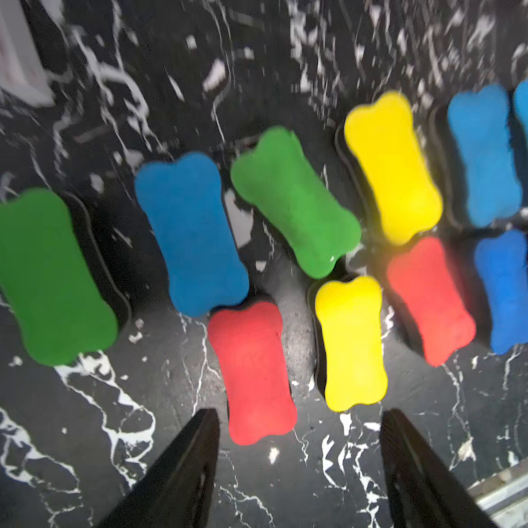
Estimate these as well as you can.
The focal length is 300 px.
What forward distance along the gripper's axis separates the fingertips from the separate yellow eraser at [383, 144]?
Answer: 10.2 centimetres
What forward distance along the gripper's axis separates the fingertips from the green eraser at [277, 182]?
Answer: 8.4 centimetres
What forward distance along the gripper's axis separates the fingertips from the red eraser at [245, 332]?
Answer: 5.6 centimetres
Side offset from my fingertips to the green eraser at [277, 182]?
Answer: 1.2 centimetres left
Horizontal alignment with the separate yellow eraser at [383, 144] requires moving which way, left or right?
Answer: Right
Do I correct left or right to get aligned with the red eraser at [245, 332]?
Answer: Left
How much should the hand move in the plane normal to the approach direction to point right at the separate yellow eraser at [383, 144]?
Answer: 4.2 centimetres right, then 6.8 centimetres up
